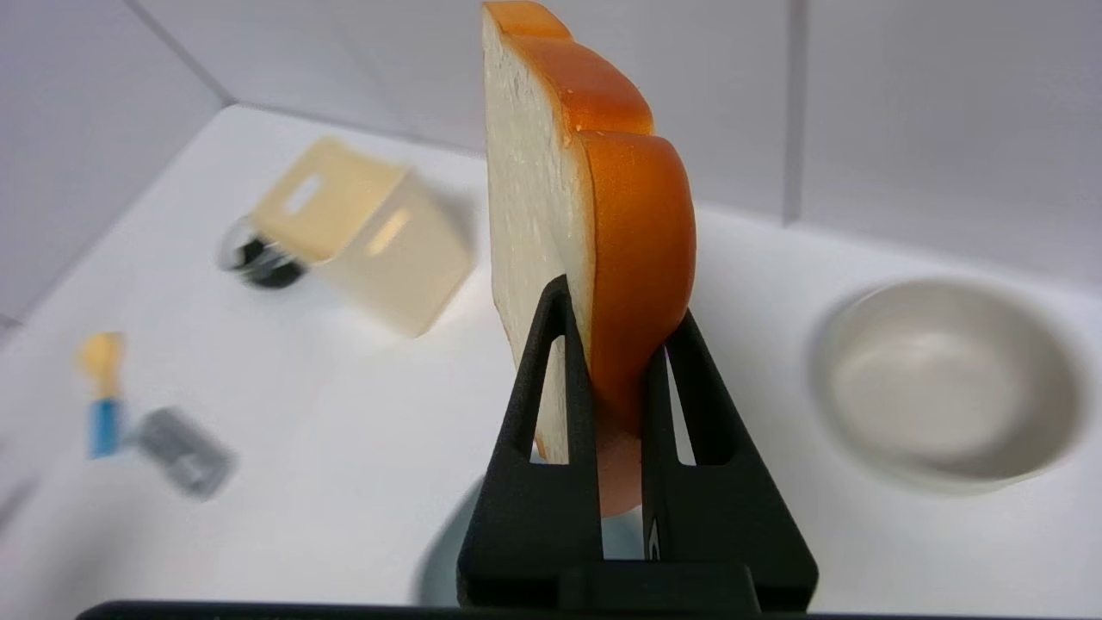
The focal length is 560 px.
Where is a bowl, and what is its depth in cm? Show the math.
Location: (948, 387)
Opposite edges: (912, 478), (987, 290)
Size in pixels = √((987 − 912)² + (478 − 290)²) = 202 px
Real size ≈ 11.4 cm
Depth = focal length × real size ÷ size in pixels = 560 × 11.4 ÷ 202 = 31.6 cm
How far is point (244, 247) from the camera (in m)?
0.554
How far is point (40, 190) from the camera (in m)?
0.671
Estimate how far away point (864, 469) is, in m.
0.335
